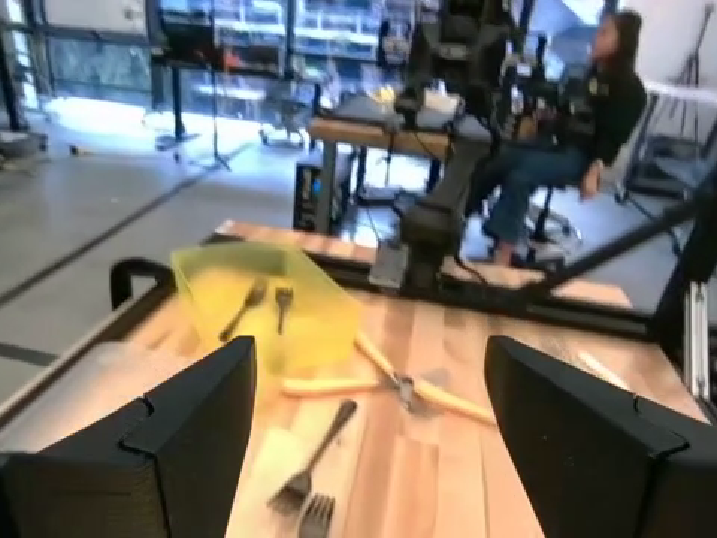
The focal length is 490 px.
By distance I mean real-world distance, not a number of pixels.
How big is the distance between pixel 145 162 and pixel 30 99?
1924 millimetres

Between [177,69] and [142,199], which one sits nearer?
[142,199]

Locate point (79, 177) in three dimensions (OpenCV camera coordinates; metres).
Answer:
(-2.023, -0.667, 3.372)

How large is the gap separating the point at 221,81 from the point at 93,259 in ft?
8.158

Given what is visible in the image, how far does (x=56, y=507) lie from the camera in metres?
0.039

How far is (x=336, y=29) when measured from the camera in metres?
4.141

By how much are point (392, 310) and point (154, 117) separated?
471.1cm

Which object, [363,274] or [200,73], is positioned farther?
[200,73]

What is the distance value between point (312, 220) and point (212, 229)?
65.2 centimetres

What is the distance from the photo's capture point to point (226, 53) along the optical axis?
3824 millimetres

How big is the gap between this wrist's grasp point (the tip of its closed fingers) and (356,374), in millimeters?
498

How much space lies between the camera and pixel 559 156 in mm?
2349

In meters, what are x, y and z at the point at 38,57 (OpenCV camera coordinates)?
(-3.149, -2.077, 4.530)

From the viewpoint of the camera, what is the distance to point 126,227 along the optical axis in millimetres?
2744

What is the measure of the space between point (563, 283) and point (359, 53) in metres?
3.967

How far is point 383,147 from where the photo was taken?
1967 millimetres

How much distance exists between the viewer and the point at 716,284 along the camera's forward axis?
3036 millimetres

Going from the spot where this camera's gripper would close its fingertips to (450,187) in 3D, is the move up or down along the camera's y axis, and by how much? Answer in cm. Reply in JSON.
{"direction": "up", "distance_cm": 14.7}

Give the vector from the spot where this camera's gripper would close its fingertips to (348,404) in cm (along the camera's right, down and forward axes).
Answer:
(-1.5, 13.2, 43.3)

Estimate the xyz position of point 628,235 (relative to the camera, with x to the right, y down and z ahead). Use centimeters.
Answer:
(37.1, -4.6, 69.2)

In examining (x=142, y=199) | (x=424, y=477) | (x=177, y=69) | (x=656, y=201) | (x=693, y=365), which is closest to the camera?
(x=424, y=477)

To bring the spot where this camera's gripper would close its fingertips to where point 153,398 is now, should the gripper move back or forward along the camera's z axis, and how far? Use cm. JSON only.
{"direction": "back", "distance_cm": 3.7}

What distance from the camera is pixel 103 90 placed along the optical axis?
4685 millimetres

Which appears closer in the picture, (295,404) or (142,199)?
(295,404)

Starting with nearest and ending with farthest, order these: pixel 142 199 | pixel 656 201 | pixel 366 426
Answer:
pixel 366 426, pixel 142 199, pixel 656 201

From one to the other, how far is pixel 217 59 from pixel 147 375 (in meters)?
3.914

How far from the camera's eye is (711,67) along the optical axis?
419.7 cm
